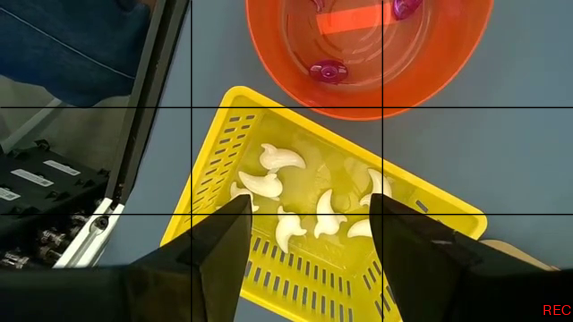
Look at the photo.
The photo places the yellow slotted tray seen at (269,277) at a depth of 19.6 centimeters.
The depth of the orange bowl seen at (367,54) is 18.5 centimeters.
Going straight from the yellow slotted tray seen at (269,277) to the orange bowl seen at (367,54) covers 16.1 centimeters.
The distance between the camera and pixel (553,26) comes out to 17.3 centimeters.
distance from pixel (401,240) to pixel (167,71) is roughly 18.4 centimeters
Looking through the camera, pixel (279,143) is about 20.4 centimeters away.
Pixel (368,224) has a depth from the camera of 20.8 centimeters.
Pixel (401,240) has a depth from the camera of 8.5 centimeters.
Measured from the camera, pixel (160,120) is 21.0 centimeters away.
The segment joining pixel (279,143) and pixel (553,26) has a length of 18.1 centimeters.
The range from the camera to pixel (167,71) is 20.0 centimeters.
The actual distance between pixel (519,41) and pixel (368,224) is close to 14.9 centimeters.
